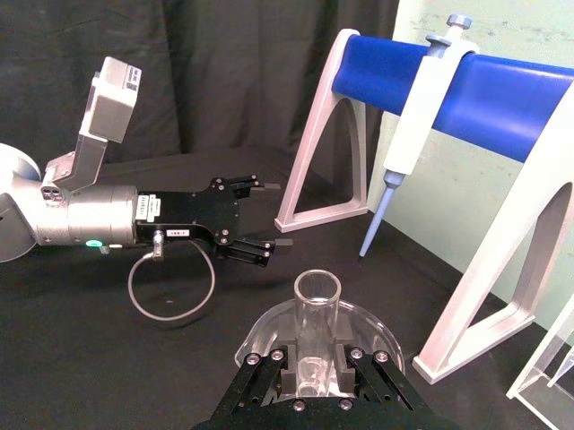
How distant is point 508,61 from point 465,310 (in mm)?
204

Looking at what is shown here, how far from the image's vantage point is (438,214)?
32.53 inches

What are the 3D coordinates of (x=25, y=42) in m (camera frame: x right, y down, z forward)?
(-0.406, -0.270, 0.545)

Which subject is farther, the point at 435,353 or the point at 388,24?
the point at 388,24

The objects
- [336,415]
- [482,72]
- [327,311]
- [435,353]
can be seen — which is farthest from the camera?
[435,353]

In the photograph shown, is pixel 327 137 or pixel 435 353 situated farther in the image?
pixel 327 137

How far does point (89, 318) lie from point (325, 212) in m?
0.35

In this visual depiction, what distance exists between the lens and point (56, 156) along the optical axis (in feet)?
2.12

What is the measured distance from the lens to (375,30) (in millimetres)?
747

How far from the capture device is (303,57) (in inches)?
29.56

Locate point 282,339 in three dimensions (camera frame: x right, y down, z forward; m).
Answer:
(-0.001, 0.051, 0.145)

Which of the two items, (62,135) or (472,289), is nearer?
(472,289)

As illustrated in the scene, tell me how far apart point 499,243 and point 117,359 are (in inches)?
13.58

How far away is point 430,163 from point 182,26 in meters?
0.59

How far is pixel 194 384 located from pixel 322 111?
1.127ft

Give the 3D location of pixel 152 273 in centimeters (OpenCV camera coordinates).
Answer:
(-16.1, 7.0, 42.6)

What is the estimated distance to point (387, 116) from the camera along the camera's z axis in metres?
0.85

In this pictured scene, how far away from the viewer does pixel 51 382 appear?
304 mm

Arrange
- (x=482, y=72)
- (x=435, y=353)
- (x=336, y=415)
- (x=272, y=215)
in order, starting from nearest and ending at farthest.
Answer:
(x=336, y=415)
(x=482, y=72)
(x=435, y=353)
(x=272, y=215)

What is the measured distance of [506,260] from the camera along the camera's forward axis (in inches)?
10.78

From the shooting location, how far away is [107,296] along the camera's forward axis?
392mm

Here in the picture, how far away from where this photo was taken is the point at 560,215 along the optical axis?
0.29 metres

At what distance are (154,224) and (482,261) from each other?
0.923 ft
